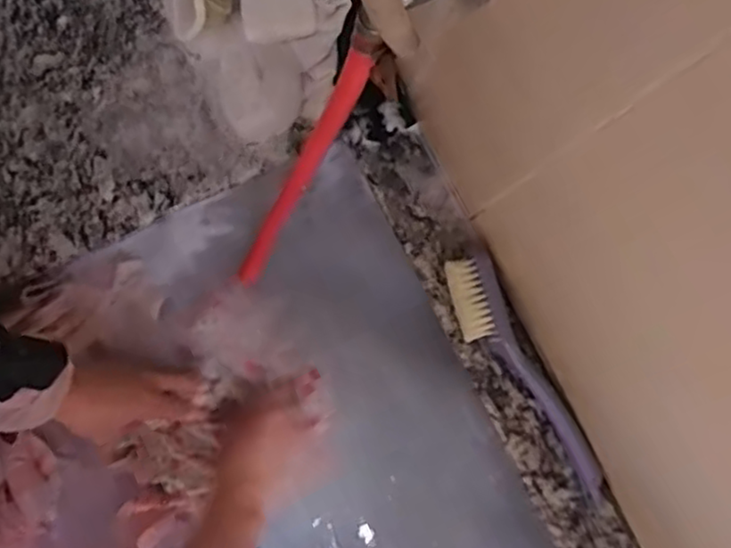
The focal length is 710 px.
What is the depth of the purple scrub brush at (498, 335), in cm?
56.6
